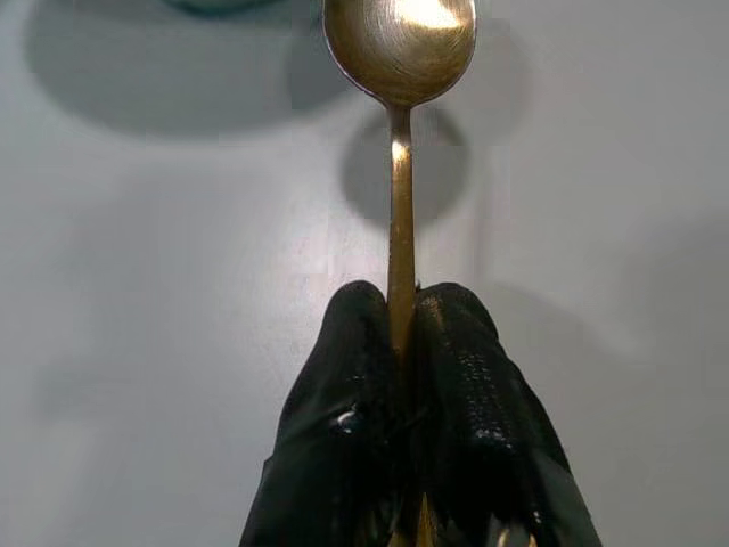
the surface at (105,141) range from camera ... 156 millimeters
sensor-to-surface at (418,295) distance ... 94 millimeters
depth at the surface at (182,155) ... 153 millimeters
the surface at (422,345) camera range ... 79 millimeters
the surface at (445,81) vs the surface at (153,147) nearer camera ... The surface at (445,81)
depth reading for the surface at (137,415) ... 123 millimeters
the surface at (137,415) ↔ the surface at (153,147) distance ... 87 millimeters
